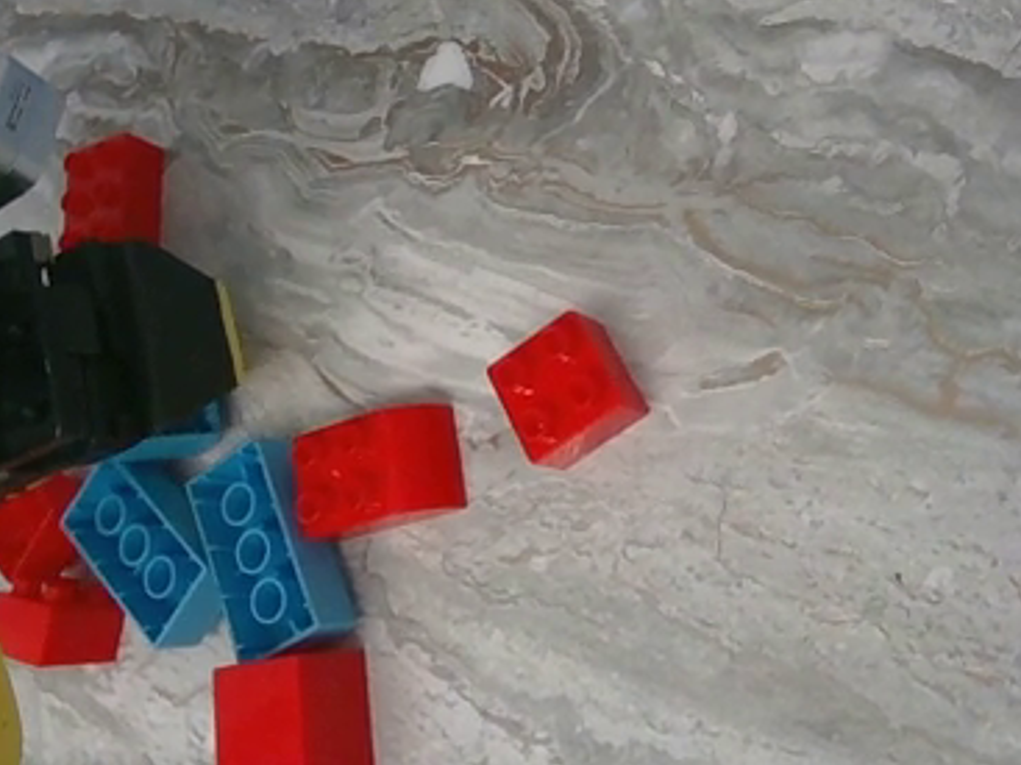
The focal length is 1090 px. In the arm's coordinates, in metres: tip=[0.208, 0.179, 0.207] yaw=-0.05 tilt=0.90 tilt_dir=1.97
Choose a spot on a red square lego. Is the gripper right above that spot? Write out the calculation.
Red square lego: pixel (568, 388)
Where the gripper would land: (946, 650)
Error right in the image ≈ -0.084 m
Error up in the image ≈ 0.069 m
Image right, in the arm's axes = (cos(yaw), sin(yaw)) = (cos(-0.05), sin(-0.05)) = (0.999, -0.050)
Image up, in the arm's axes = (-sin(yaw), cos(yaw)) = (0.050, 0.999)
Move = error right × image right + error up × image up = -0.084 × (0.999, -0.050) + 0.069 × (0.050, 0.999) = (-0.080, 0.073) m
Target = tip + move = (0.208, 0.179) + (-0.080, 0.073) = (0.128, 0.252) m
Distance to move = √((-0.080)² + 0.073²) = 0.108 m
Lined up (within 0.02 m)? 0.108 ≥ 0.02, so no
